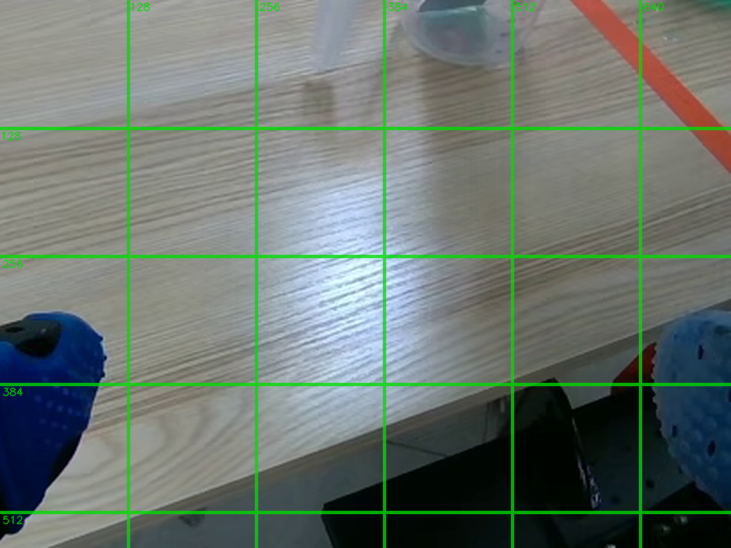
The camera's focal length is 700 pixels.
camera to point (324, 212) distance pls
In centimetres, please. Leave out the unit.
32.9
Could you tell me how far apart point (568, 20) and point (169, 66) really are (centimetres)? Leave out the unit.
23.7
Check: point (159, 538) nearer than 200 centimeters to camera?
yes
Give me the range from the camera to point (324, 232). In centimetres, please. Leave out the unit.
32.2
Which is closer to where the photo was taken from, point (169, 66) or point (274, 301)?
point (274, 301)
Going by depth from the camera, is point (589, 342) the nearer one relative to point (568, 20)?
yes
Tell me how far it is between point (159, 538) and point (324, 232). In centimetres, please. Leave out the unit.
70.6
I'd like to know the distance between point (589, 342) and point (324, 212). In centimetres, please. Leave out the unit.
13.1
